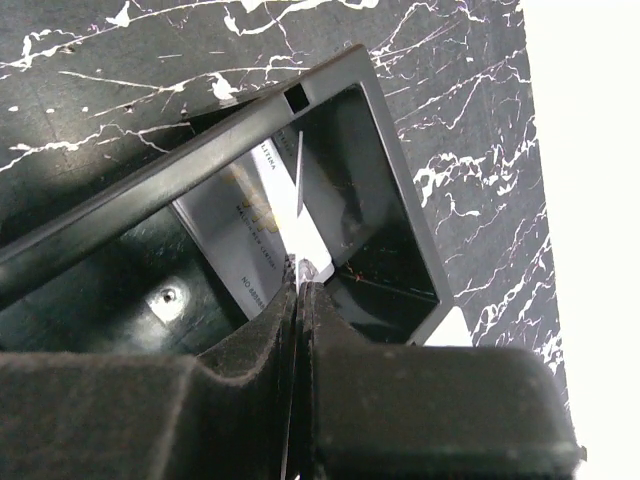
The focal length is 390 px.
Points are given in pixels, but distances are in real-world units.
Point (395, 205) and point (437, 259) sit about 3.4 centimeters from each other.
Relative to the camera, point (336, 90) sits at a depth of 12.1 centimeters.
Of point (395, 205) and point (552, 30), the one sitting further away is point (552, 30).
